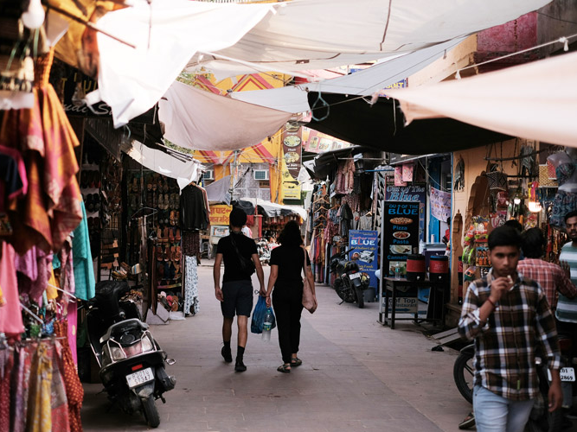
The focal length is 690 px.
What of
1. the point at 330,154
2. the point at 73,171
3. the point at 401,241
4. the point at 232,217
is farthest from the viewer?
the point at 330,154

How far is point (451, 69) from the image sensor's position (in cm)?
1121

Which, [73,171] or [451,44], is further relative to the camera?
[451,44]

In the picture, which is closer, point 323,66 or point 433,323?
point 323,66

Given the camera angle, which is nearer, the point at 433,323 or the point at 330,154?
the point at 433,323

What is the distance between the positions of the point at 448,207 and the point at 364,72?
6.49 m

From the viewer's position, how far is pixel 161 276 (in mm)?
13844

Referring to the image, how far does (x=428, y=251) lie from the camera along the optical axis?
13.7m

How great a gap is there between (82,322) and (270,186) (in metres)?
36.5

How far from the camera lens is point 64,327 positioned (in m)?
4.90

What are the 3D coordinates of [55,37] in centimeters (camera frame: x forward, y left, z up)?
(354, 120, 92)

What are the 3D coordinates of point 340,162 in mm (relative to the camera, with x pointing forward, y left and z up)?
(19792, -1493, 1555)

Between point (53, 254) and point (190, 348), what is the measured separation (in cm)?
666

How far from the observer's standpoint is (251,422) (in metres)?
6.68

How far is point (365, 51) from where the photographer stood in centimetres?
714

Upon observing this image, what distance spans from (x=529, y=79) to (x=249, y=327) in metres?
11.2

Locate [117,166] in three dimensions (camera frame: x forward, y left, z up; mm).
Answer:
(10532, 2619, 761)

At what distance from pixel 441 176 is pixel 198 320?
241 inches

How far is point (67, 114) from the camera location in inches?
228

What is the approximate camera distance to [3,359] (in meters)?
3.60

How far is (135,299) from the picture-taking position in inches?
337

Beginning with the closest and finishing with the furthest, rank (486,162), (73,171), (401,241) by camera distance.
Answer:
1. (73,171)
2. (486,162)
3. (401,241)

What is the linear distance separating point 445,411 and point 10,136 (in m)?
5.53
